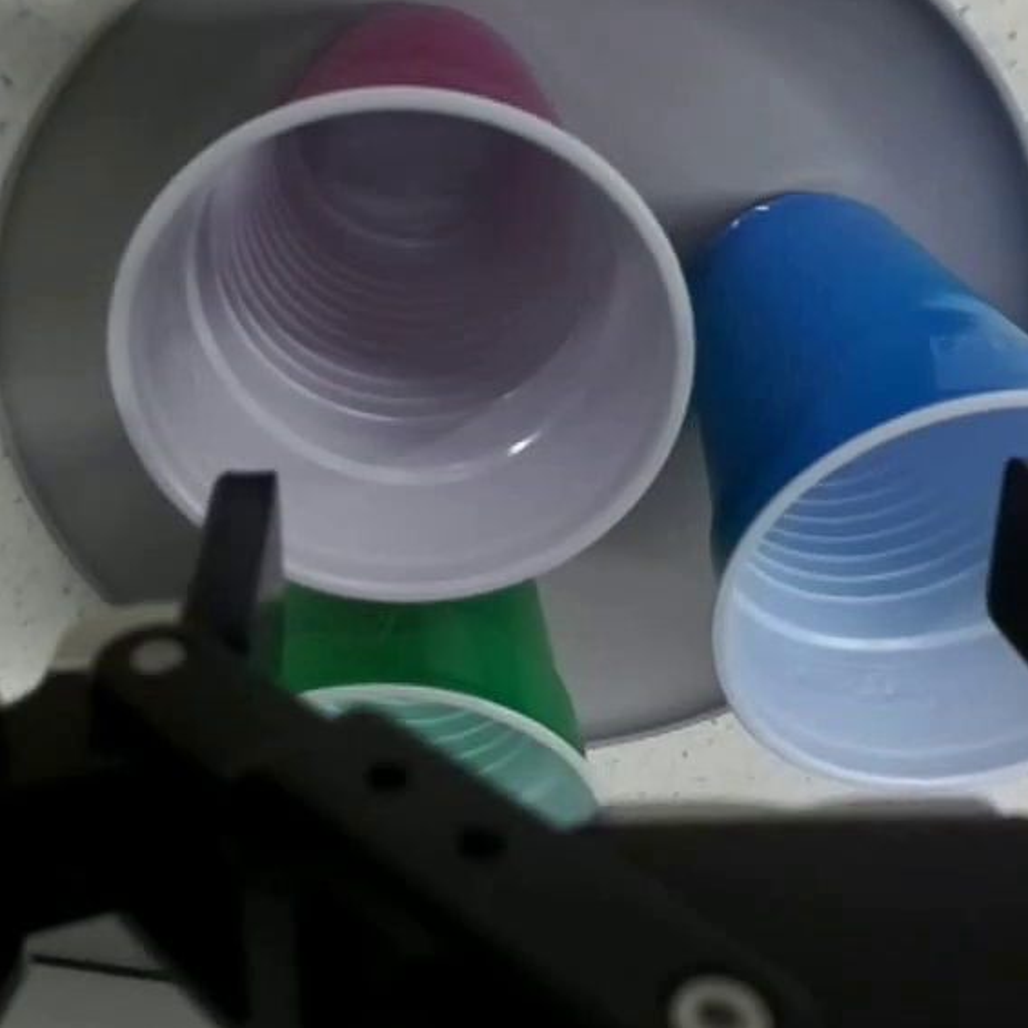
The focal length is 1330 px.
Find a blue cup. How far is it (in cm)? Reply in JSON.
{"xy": [874, 390], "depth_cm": 22.7}
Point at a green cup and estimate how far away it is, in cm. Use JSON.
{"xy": [444, 663], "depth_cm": 25.8}
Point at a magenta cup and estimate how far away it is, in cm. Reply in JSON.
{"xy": [404, 304], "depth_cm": 30.4}
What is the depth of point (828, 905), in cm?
8.5
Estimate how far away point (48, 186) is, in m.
0.316
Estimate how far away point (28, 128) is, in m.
0.302
